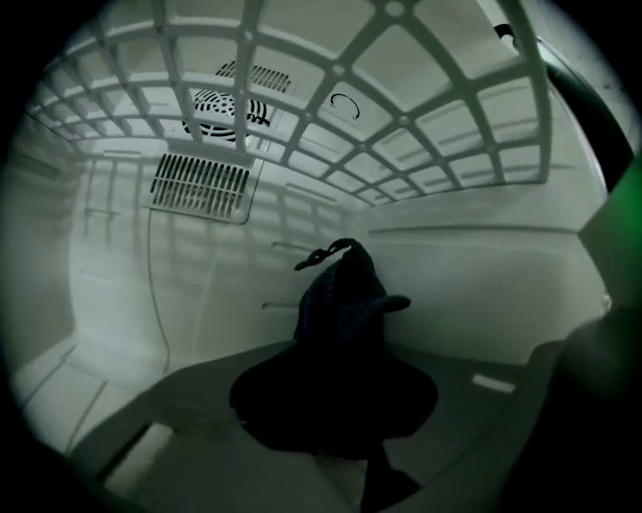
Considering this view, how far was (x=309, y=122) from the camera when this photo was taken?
0.205 feet

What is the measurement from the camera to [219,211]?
4.43 inches

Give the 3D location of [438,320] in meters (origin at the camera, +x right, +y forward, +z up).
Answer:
(0.075, 0.084, -0.040)

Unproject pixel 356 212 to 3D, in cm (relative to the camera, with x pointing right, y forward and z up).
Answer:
(3.5, 17.3, 5.7)

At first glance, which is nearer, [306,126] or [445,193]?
[306,126]

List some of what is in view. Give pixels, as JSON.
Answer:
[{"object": "cloth", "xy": [341, 307]}]

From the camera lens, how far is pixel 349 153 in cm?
8.3

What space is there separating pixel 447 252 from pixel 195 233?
0.197 meters

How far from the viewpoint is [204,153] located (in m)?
0.097

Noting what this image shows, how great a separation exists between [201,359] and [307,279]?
0.139 meters

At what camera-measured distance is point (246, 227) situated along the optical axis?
124mm

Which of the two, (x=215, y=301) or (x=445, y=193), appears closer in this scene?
(x=445, y=193)

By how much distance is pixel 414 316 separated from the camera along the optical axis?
0.331 feet

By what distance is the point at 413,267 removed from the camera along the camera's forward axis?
10.9 cm

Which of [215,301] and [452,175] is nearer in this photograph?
[452,175]

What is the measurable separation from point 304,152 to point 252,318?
5.80 inches

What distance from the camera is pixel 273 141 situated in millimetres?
80

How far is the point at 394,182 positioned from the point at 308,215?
0.311ft
